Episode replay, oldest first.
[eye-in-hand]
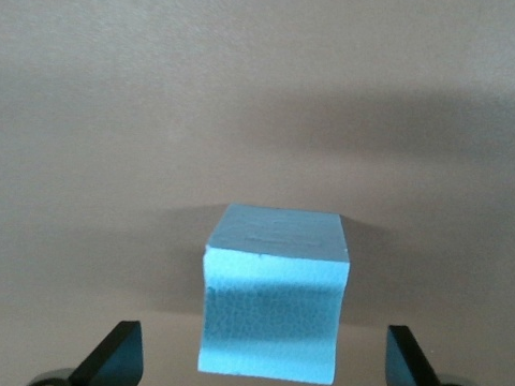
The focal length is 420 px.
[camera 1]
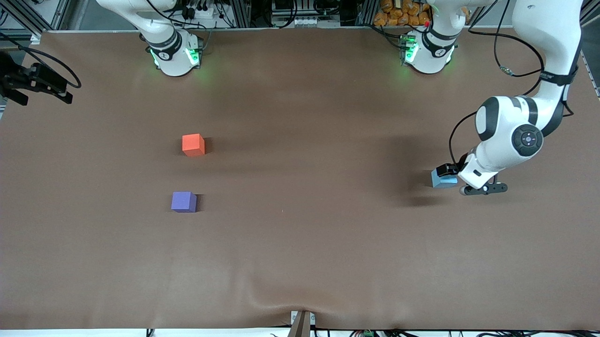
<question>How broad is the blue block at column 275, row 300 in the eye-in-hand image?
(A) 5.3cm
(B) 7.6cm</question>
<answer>(A)</answer>
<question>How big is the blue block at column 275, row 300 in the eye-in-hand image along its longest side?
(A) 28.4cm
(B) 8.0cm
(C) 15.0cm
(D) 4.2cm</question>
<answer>(B)</answer>
